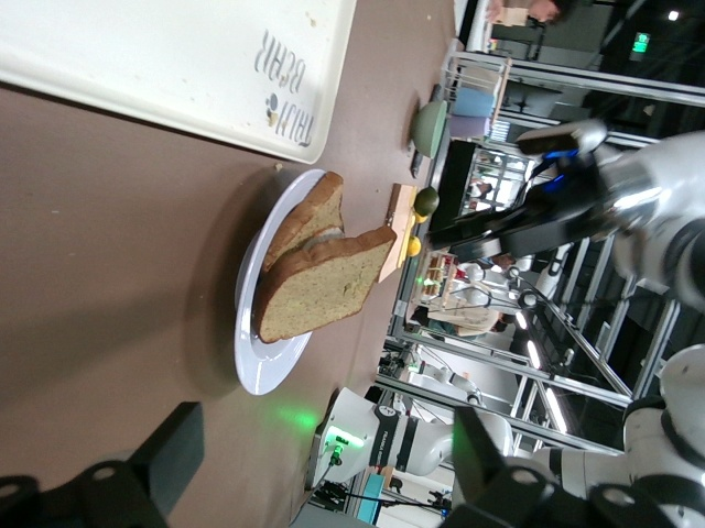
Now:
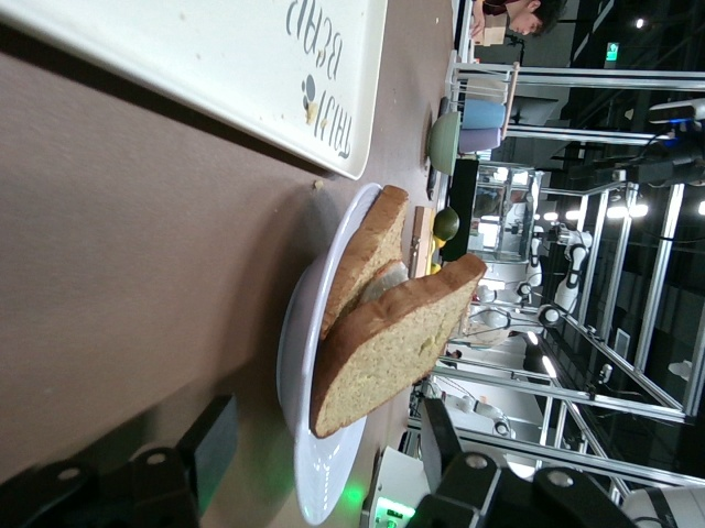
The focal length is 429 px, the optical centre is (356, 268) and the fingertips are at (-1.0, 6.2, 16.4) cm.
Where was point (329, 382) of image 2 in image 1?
[268, 300]
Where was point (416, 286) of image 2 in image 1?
[338, 243]
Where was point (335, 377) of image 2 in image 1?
[272, 297]
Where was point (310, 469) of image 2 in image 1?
[250, 356]
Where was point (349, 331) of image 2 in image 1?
[283, 267]
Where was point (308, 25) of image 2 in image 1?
[274, 61]
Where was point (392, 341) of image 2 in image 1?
[316, 279]
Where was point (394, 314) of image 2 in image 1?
[316, 259]
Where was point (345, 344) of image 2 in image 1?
[279, 275]
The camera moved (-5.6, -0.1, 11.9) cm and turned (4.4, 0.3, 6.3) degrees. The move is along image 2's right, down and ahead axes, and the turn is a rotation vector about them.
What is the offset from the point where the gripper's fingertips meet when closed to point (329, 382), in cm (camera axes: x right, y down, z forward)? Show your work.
Match in image 1: (268, 300)
Lens distortion: small
Without the rotation = (268, 300) rotated by (-4.4, -0.3, -6.3) degrees = (271, 343)
Shift in x = 271 - 329 = -58 px
Pixels from centre = 271 - 356 = -85 px
Depth = (focal length * move right - pixels from centre * move ahead) / shift = (429 * (-5.6) - (-85) * 11.9) / (-58) = (-2402.4 - (-1011.5)) / (-58) = -1390.9 / (-58) = 24.0 cm
Right of the camera = (x - centre x) * depth / focal length = (329 - 356) * 24.0 / 429 = -1.5 cm
Down from the camera = (y - centre y) * depth / focal length = (382 - 268) * 24.0 / 429 = 6.4 cm
Offset = (right, down, depth) - fingertips = (-1.5, 6.4, 24.0) - (-1.0, 6.2, 16.4) = (-0.5, 0.2, 7.6) cm
Would closing now pinch that exact spot? no
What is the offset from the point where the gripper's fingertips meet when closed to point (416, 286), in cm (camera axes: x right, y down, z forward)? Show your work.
Match in image 1: (338, 243)
Lens distortion: small
Without the rotation = (338, 243) rotated by (-4.4, -0.3, -6.3) degrees = (335, 278)
Shift in x = 335 - 416 = -81 px
Pixels from centre = 335 - 356 = -21 px
Depth = (focal length * move right - pixels from centre * move ahead) / shift = (429 * (-5.6) - (-21) * 11.9) / (-81) = (-2402.4 - (-249.9)) / (-81) = -2152.5 / (-81) = 26.6 cm
Right of the camera = (x - centre x) * depth / focal length = (416 - 356) * 26.6 / 429 = 3.7 cm
Down from the camera = (y - centre y) * depth / focal length = (286 - 268) * 26.6 / 429 = 1.1 cm
Offset = (right, down, depth) - fingertips = (3.7, 1.1, 26.6) - (-1.0, 6.2, 16.4) = (4.7, -5.1, 10.2) cm
Would closing now pinch that exact spot? no
